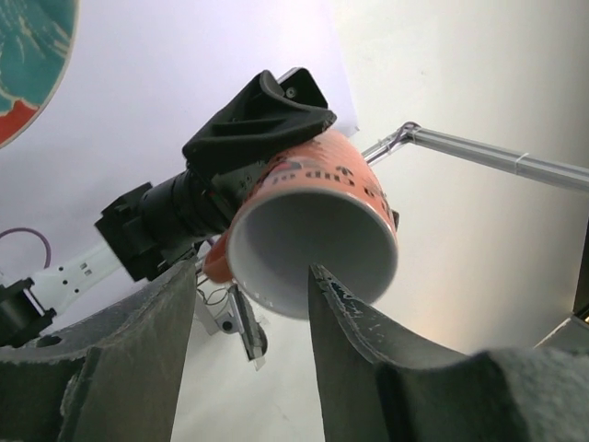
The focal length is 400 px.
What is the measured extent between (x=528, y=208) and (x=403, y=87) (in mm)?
986

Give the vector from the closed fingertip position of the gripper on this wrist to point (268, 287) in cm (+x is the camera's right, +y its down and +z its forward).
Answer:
(0.5, 1.0, 2.1)

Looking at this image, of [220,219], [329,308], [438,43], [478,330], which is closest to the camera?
[329,308]

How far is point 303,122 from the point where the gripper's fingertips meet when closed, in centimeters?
7.7

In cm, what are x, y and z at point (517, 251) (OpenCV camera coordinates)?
(100.8, 14.0, 186.1)

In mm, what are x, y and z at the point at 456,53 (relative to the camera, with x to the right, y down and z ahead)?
(461, -480, 1169)

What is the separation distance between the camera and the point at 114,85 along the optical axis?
2.285 feet

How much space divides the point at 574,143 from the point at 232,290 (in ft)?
5.34

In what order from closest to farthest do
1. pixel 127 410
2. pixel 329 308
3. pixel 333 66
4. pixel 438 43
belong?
pixel 127 410, pixel 329 308, pixel 333 66, pixel 438 43

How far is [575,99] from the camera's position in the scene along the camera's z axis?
1563mm

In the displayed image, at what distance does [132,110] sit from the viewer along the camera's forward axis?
733mm

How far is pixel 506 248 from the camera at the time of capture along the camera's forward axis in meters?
1.79

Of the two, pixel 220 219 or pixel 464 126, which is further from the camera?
pixel 464 126

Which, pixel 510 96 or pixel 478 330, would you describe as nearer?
pixel 510 96

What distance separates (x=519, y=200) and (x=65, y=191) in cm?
165.8

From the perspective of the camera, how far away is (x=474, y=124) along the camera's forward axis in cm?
133.9

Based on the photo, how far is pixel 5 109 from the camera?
20.7cm

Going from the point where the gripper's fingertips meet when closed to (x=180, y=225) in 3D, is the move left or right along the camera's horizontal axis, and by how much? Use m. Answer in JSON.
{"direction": "left", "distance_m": 0.072}

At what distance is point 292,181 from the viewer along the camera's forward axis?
144 mm

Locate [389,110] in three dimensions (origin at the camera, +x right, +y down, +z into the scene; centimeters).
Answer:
(26.4, -31.1, 113.4)

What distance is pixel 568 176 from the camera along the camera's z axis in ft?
2.15

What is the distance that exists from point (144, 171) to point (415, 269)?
107.5cm

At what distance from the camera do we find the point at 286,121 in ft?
0.67

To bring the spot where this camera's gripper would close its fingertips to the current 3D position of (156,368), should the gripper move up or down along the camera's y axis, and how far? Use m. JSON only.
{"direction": "down", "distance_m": 0.017}

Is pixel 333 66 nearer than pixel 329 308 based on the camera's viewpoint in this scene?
No

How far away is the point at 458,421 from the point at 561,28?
168.9 cm

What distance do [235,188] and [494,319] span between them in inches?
84.07
